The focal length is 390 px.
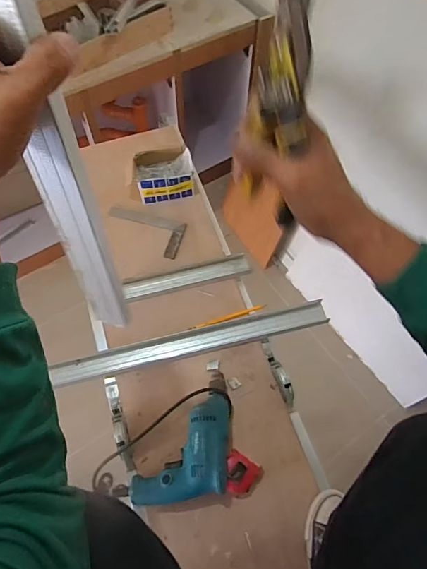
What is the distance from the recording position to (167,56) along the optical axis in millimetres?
1466

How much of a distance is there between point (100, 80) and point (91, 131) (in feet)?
0.655

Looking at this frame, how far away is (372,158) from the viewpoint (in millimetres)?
1463

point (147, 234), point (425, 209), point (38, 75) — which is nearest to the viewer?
point (38, 75)

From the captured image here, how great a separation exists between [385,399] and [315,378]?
0.301 metres

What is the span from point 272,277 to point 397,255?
1.572m

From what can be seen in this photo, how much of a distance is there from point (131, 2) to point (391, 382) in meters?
1.751

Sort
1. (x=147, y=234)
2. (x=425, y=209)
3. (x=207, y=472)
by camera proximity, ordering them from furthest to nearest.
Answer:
(x=425, y=209) > (x=147, y=234) > (x=207, y=472)

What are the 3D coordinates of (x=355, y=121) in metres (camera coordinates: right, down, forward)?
(0.541, -0.621, 1.506)

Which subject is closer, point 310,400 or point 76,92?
point 76,92

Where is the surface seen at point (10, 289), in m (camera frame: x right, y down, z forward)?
(-0.163, 0.004, 0.313)

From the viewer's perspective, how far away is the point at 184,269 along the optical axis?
35.15 inches

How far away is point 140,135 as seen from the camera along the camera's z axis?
0.997m

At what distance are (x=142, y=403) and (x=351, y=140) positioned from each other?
4.281 feet

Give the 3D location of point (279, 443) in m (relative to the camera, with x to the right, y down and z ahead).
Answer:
(0.123, 0.301, 0.746)

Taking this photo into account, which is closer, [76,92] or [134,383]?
[134,383]

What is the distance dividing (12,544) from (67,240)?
0.273 meters

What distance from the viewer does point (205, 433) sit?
2.239 feet

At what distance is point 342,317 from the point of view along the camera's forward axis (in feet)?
5.842

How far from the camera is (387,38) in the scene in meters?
1.278

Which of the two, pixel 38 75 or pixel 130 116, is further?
pixel 130 116

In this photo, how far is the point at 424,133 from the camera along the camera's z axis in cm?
121.5

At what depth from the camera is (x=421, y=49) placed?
1.164m
